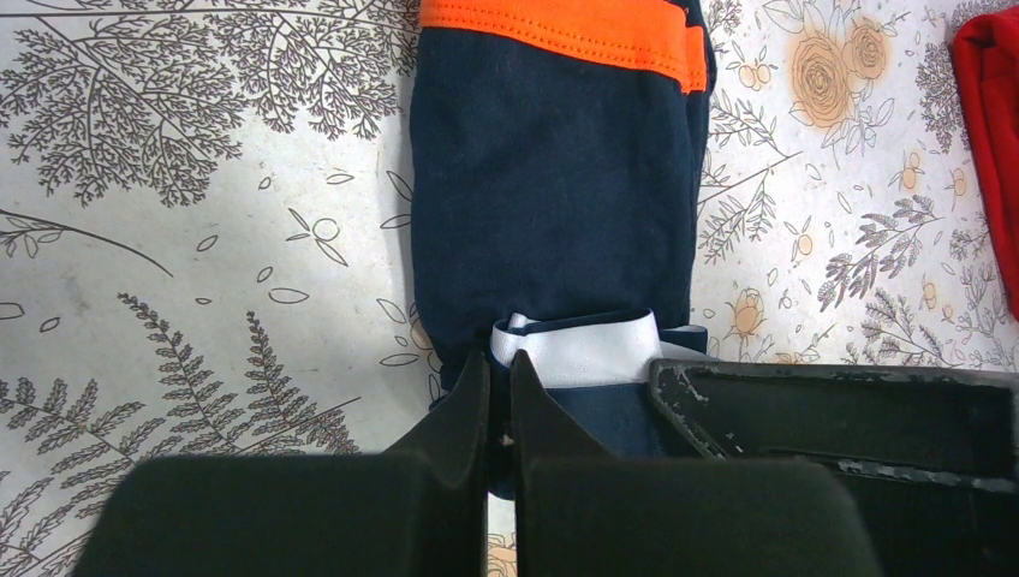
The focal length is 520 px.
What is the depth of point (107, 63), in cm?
12.4
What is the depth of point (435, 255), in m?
0.145
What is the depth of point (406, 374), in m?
0.153
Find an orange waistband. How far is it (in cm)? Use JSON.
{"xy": [631, 35], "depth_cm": 14.3}
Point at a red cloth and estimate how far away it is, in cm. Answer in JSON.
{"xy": [985, 47], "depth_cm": 27.4}
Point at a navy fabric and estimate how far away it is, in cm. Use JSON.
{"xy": [556, 138], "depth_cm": 14.3}
